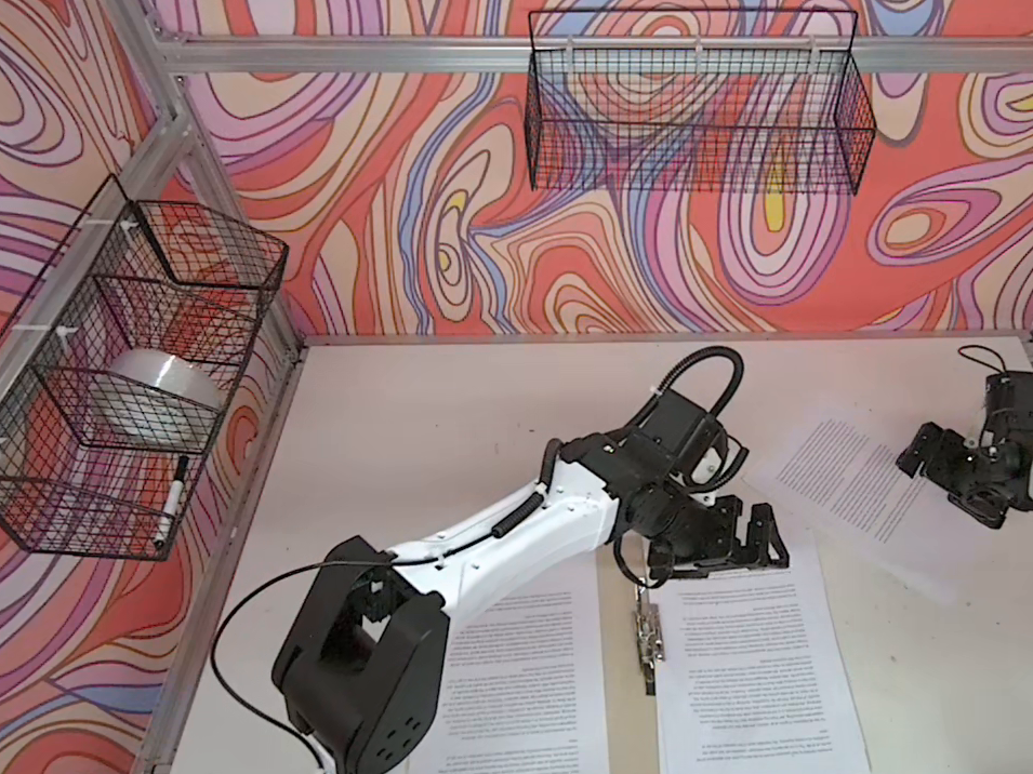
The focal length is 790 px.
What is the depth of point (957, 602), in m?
0.956
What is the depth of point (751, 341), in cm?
126.4
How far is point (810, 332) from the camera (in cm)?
126.5
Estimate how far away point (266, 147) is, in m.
1.017
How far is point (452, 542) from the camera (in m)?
0.525
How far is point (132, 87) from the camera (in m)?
0.897
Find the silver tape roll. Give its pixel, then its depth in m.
(151, 398), 0.711 m
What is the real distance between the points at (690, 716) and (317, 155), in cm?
83.8
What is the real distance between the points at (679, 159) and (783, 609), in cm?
59.6
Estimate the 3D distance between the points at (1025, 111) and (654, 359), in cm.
59.8
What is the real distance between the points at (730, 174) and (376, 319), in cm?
58.7
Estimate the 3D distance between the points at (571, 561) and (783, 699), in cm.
40.9
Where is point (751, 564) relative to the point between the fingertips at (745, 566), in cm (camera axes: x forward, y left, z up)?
-9.7, 0.8, 2.1
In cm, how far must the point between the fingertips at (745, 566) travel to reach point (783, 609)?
13.6
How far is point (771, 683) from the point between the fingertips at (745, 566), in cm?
15.4
